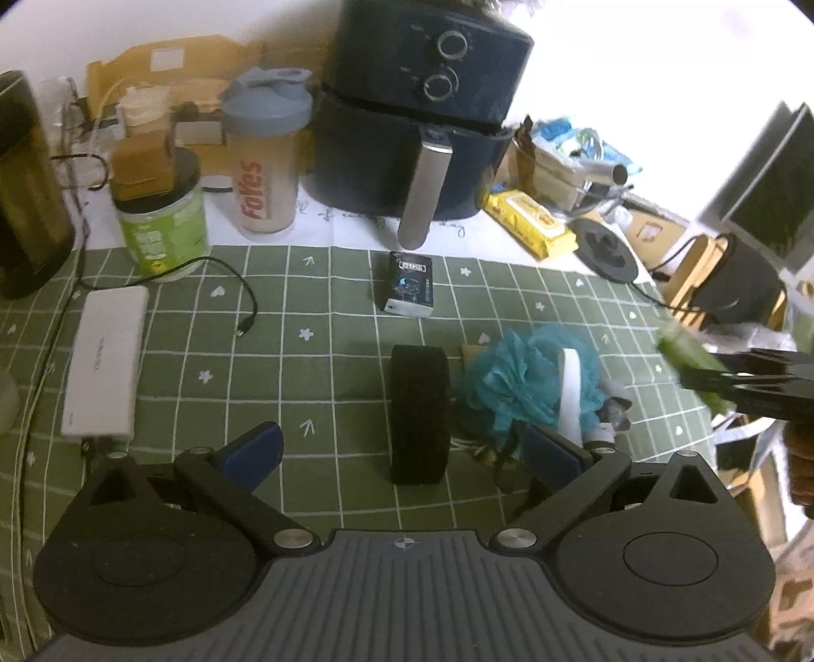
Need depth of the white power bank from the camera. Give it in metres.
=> 0.270 m
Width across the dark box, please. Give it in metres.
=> 0.048 m
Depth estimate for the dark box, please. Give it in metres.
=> 0.397 m
